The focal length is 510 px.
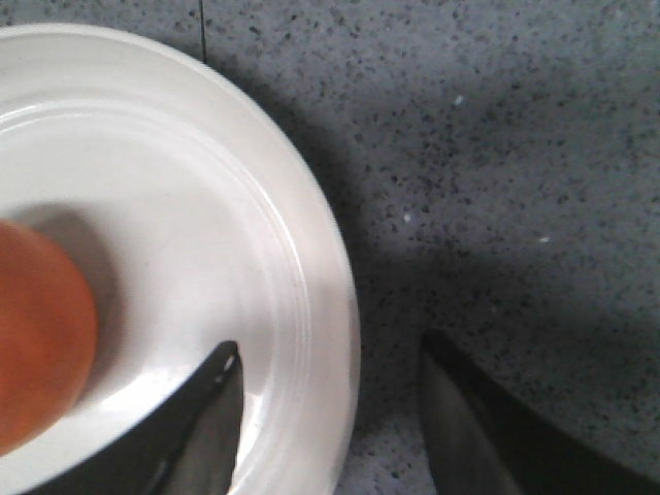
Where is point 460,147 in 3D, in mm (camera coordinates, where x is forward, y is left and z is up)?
(181, -48, 31)

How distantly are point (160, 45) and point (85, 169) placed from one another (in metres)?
0.057

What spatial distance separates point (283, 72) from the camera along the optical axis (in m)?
0.189

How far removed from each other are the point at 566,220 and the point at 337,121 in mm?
87

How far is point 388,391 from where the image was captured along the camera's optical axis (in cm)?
17.6

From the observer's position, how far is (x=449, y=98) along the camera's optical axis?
0.183m

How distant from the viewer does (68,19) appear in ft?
0.652

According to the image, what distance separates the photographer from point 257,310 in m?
0.181

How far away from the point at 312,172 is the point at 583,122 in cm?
9.6

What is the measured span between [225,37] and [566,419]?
0.181 metres

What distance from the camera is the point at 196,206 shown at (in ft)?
0.611

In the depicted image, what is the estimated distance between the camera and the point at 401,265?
179 mm

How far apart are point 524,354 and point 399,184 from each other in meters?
0.072

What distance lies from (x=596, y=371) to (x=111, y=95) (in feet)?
0.627

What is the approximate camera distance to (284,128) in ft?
0.613

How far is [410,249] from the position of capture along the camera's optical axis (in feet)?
0.588

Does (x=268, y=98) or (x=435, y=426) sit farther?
(x=268, y=98)

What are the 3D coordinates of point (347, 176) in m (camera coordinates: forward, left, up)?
(0.183, -0.007, 0.021)

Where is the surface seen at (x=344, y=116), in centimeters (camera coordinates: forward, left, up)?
(18.5, -0.7, 4.4)

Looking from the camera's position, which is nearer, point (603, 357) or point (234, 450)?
point (234, 450)

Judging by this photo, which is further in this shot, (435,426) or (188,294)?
(188,294)
